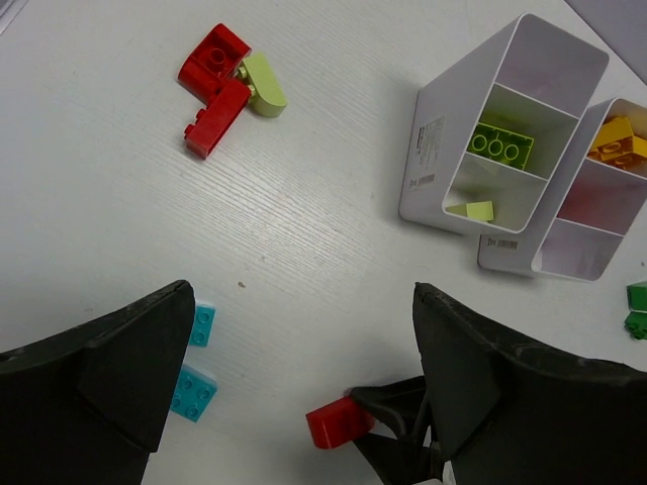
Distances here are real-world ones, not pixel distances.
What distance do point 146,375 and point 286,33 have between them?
348mm

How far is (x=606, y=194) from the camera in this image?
1.311ft

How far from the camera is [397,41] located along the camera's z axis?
0.406 m

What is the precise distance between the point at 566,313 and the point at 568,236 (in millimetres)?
116

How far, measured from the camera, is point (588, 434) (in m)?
0.056

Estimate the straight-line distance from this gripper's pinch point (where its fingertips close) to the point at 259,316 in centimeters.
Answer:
21.4

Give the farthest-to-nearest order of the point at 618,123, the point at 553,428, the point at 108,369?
the point at 618,123 > the point at 108,369 > the point at 553,428

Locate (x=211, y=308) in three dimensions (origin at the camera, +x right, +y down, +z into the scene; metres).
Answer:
(-0.084, 0.051, 0.322)

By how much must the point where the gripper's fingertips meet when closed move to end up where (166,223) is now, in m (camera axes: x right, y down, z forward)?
(-0.119, -0.035, 0.180)

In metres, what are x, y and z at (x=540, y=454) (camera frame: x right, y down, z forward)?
(0.038, 0.035, 0.067)

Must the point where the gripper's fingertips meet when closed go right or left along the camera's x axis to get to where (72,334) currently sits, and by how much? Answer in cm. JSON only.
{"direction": "left", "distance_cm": 5.1}

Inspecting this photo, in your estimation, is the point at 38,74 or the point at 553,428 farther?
the point at 38,74

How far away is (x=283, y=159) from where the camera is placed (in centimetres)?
36.3

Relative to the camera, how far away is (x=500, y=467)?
80mm

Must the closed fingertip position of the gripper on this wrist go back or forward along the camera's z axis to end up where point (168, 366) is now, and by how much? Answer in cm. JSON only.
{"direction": "back", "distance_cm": 2.5}

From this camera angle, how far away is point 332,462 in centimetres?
37.3

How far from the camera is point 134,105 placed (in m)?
0.323

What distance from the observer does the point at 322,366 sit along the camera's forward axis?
0.372 meters

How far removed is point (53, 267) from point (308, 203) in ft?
0.704

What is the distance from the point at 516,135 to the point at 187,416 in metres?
0.359

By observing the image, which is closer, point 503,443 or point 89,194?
point 503,443

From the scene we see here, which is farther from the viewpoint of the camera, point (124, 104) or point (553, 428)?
point (124, 104)

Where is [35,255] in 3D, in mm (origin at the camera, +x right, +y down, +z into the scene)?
(-212, 7, 298)

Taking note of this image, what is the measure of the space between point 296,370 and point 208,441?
0.311ft

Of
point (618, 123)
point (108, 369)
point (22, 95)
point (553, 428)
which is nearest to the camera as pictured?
point (553, 428)

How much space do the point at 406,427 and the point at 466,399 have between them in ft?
0.664

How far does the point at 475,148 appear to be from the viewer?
34.5 centimetres
